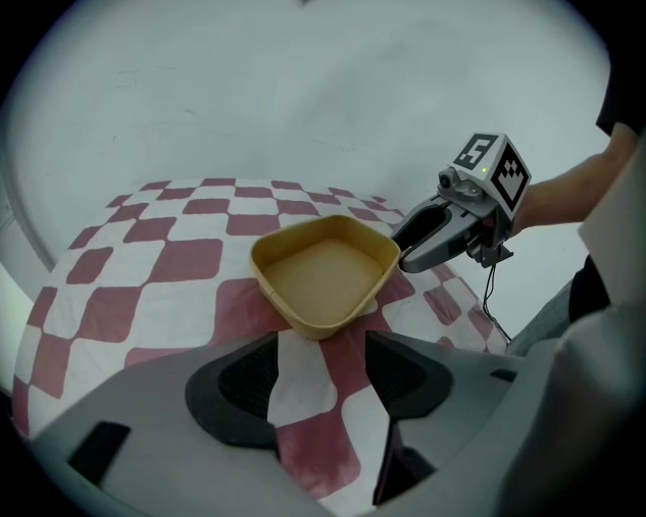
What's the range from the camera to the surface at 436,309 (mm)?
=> 203mm.
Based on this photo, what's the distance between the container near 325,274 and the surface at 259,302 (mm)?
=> 84mm.
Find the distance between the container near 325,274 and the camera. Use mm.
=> 192mm.
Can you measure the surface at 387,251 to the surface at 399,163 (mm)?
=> 485mm.
